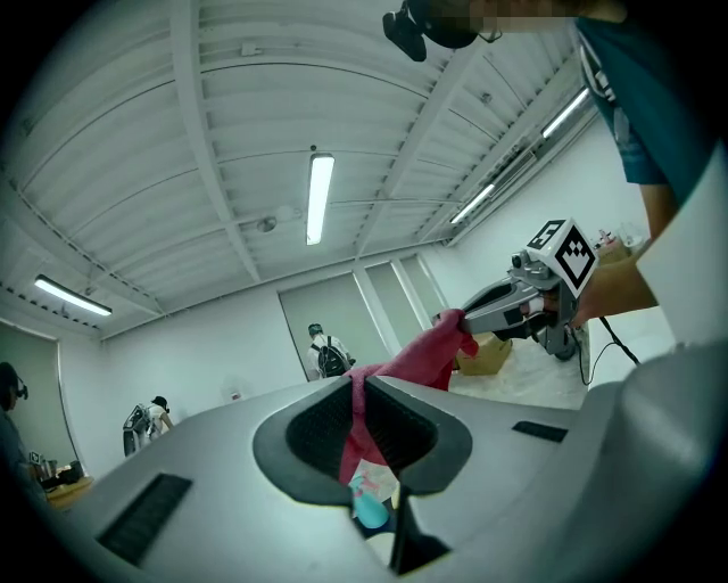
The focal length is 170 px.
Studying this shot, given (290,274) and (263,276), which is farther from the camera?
(290,274)

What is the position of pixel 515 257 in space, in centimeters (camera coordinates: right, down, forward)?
(22.8, -4.8, 20.0)

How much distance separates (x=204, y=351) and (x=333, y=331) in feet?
7.646

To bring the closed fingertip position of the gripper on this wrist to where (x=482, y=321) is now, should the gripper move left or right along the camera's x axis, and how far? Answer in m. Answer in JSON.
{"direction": "right", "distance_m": 0.149}

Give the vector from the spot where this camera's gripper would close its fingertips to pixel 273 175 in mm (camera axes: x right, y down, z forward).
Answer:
(-852, -1168, 1273)

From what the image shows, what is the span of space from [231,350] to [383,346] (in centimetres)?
280.8

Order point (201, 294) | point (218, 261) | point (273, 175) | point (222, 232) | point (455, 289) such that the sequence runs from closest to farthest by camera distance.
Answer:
point (273, 175)
point (222, 232)
point (218, 261)
point (201, 294)
point (455, 289)

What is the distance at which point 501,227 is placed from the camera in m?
3.550

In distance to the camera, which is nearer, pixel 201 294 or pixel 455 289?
pixel 201 294

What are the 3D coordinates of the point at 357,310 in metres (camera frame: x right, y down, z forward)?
(-0.060, 0.407, 3.520)

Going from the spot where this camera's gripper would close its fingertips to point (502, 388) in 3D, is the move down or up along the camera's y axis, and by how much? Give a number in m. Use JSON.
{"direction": "down", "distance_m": 1.140}

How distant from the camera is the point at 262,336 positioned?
8.624 ft

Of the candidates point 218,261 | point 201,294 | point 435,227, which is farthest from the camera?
point 435,227

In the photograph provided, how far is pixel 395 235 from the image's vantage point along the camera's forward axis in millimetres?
3802

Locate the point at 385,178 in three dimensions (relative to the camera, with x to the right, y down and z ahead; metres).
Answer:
(0.325, -1.495, 2.036)

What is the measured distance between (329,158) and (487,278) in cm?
509.8

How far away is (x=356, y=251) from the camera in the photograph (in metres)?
3.471

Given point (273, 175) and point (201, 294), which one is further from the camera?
point (201, 294)

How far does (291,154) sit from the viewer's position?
1263 mm

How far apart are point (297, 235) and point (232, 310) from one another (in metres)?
1.760

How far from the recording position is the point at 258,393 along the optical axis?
2.260m

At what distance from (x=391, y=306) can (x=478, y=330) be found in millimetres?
3605

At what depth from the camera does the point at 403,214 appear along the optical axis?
10.175ft

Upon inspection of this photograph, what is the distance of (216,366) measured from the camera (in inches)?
85.67

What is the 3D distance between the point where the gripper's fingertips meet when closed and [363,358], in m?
3.309

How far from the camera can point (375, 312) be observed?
3490mm

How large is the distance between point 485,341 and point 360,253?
269.8 cm
